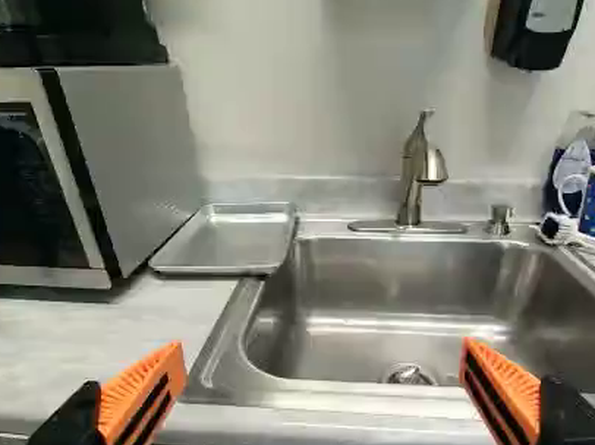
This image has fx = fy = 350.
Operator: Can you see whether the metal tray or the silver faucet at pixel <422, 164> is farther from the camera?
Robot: The metal tray
